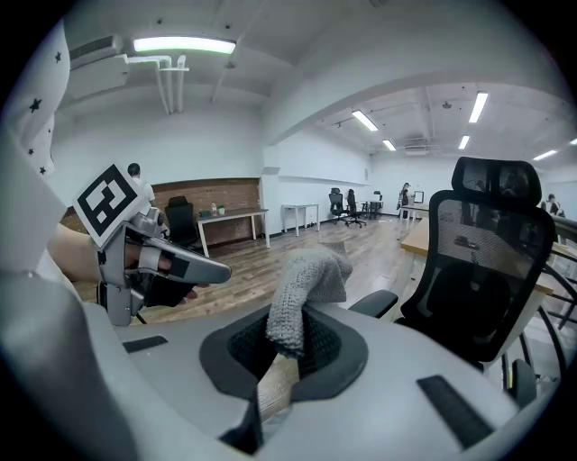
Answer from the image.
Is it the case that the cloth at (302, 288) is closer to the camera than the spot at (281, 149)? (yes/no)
Yes.
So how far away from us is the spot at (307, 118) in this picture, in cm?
159.1 centimetres.
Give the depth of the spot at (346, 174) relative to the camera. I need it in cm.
454.3 centimetres.
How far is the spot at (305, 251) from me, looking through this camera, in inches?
4.4 inches.
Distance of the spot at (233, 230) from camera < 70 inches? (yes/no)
No.
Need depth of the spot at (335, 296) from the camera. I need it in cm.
11.6 centimetres.
